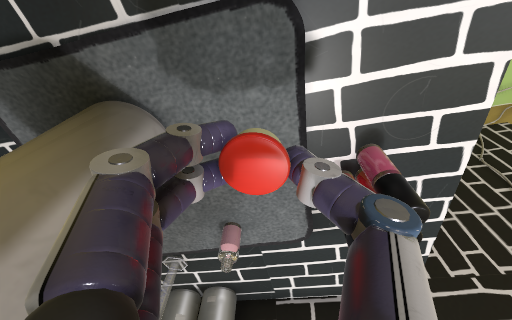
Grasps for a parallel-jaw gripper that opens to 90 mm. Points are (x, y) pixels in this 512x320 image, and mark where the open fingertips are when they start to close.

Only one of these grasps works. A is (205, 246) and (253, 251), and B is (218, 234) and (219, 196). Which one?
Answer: A

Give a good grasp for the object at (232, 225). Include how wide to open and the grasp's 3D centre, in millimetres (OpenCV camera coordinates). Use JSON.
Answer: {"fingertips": [[213, 242], [246, 246]], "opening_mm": 42, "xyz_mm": [-33, 109, 281]}

